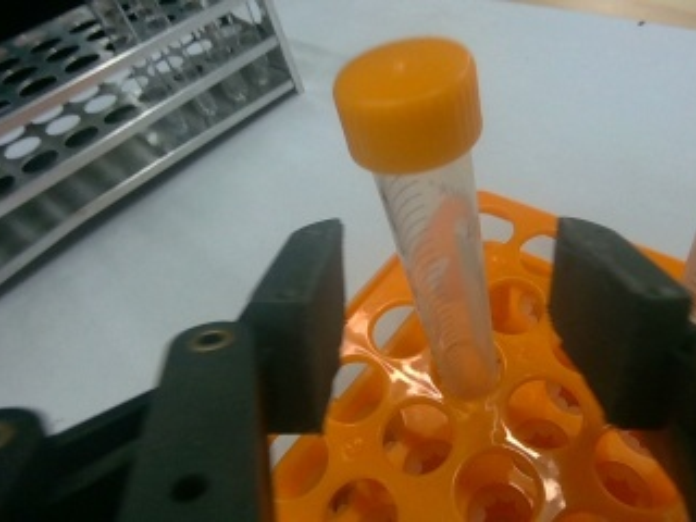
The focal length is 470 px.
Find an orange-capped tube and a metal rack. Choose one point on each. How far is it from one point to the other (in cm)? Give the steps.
Orange-capped tube: at (407, 92), depth ≈ 6.3 cm
Metal rack: at (112, 122), depth ≈ 26.3 cm
Difference in the image plane ≈ 17.7 cm
Depth difference = 26.3 - 6.3 = 20.0 cm
Straight-line distance = √(difference in the image plane² + depth difference²) = √(17.7² + 20.0²) = 26.7 cm
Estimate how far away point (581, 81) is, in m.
0.284
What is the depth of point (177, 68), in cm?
27.9
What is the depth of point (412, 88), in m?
0.063
